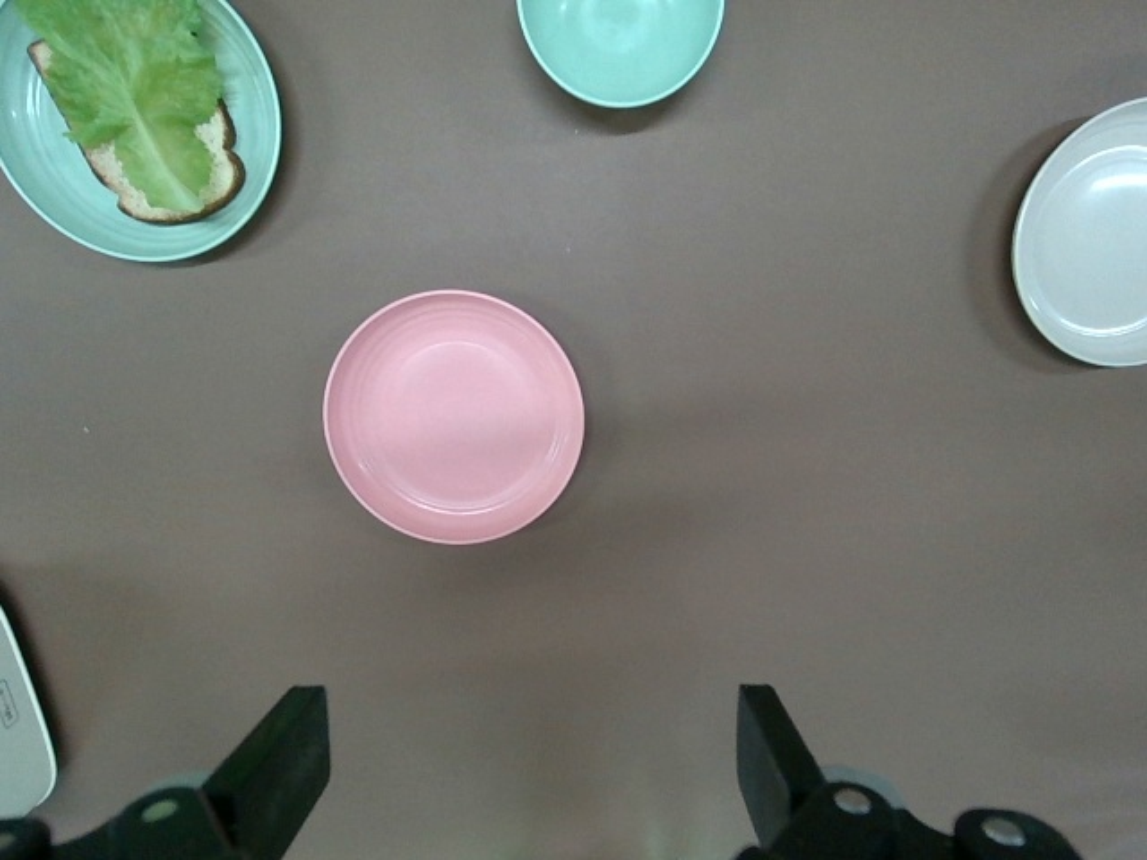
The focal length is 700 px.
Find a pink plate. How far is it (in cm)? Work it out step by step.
Pixel: (452, 414)
Endpoints: (323, 417), (585, 417)
Size in pixels = 585 - 323 = 262 px
True size ≈ 19.9 cm
Distance = focal length · true size / size in pixels = 700 · 19.9 / 262 = 53.2 cm
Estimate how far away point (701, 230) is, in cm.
52.9
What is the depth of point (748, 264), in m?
0.536
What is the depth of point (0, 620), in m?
0.558
